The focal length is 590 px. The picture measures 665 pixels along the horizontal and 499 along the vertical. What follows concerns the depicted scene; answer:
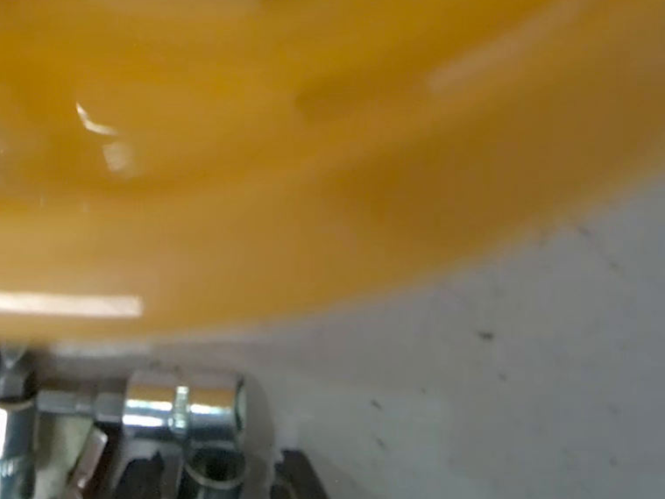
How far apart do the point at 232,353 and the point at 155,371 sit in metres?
0.013

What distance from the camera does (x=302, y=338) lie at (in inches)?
3.83

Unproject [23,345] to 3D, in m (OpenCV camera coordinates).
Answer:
(-0.051, 0.015, 0.092)

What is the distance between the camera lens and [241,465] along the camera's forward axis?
9.8 centimetres

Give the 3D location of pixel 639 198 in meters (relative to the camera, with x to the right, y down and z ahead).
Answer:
(0.041, -0.008, 0.092)

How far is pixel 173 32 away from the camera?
0.078 m

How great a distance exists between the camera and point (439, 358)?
0.099 metres

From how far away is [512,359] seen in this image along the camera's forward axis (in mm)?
99

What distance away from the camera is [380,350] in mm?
98

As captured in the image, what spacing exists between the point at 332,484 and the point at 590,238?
53 mm

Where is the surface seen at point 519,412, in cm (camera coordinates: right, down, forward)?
(2.6, 2.2, 10.1)

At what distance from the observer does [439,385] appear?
10.0 cm

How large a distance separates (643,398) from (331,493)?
0.048 metres

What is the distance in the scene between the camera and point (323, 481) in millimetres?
105

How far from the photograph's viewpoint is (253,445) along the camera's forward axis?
103mm
